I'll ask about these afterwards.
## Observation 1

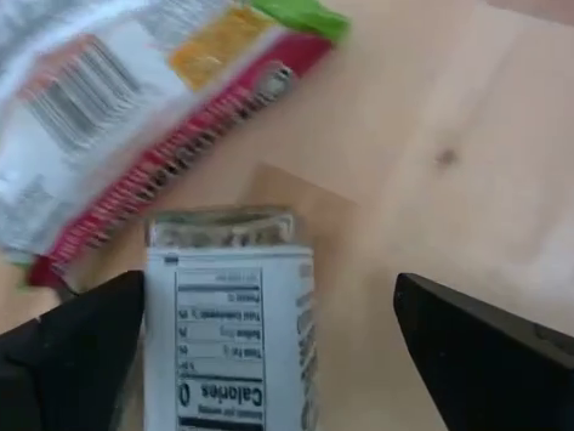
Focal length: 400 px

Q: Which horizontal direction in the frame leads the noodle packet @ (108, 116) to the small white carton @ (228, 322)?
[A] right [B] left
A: [A]
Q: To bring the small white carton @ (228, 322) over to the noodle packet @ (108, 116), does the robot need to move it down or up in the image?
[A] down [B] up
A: [B]
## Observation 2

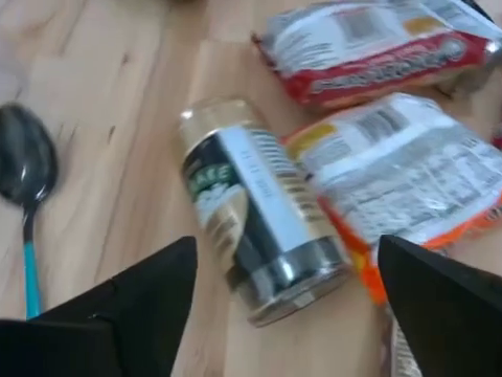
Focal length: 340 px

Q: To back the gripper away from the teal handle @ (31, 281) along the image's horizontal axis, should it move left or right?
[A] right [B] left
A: [A]
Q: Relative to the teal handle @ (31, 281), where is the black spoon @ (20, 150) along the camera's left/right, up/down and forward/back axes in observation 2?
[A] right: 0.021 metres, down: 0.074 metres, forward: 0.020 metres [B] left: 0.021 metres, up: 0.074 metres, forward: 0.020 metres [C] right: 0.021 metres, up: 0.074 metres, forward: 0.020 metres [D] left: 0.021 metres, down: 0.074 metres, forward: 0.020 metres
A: [B]
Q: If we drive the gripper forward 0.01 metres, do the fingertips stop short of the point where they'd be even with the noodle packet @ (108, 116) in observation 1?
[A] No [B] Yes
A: [B]
